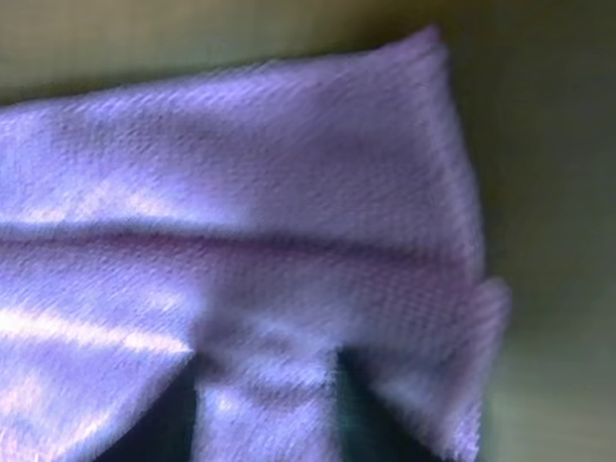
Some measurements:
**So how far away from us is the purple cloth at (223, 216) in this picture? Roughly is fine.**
3in

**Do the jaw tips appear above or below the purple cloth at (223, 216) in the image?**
below

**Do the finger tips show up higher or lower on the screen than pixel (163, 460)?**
higher

